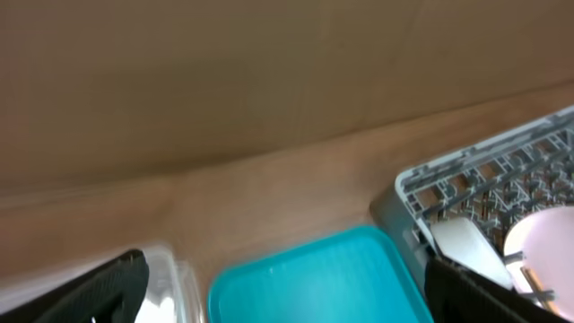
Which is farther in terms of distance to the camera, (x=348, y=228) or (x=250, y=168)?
(x=250, y=168)

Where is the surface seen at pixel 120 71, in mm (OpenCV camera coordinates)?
(-192, -104, 328)

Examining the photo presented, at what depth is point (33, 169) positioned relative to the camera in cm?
43.8

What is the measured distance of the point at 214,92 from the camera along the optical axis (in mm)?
396

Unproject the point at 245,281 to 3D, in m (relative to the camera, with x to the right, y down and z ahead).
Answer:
(-0.067, 0.181, 0.444)

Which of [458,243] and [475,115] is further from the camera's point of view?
[475,115]

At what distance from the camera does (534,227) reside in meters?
0.42

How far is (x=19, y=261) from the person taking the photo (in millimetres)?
446

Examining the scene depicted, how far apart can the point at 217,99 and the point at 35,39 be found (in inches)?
7.71

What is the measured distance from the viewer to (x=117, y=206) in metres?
0.50

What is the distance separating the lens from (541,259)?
1.342 feet

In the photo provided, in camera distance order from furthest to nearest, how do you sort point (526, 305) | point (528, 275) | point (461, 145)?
point (461, 145), point (528, 275), point (526, 305)

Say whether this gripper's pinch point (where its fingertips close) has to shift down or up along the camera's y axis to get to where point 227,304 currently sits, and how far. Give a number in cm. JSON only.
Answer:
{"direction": "down", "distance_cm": 17.5}

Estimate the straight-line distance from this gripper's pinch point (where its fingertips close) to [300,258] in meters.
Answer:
0.39

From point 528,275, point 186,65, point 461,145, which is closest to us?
point 186,65

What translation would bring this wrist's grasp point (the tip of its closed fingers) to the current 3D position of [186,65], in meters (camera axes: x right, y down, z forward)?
(-0.121, -0.149, 0.251)

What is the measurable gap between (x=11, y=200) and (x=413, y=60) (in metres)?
0.70

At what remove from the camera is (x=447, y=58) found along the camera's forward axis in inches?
18.65

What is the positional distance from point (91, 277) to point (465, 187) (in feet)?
1.95

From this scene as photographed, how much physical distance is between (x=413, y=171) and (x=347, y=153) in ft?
0.51

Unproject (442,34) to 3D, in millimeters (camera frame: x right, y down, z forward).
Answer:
(223, -186, 420)

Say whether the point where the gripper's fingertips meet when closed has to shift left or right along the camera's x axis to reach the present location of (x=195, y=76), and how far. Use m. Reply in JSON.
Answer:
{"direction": "left", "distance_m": 0.117}

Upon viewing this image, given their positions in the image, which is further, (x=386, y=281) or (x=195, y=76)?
(x=386, y=281)

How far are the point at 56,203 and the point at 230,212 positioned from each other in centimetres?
30.0

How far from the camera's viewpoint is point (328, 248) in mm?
474

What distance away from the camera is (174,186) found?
52.1cm

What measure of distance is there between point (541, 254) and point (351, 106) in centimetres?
35.4
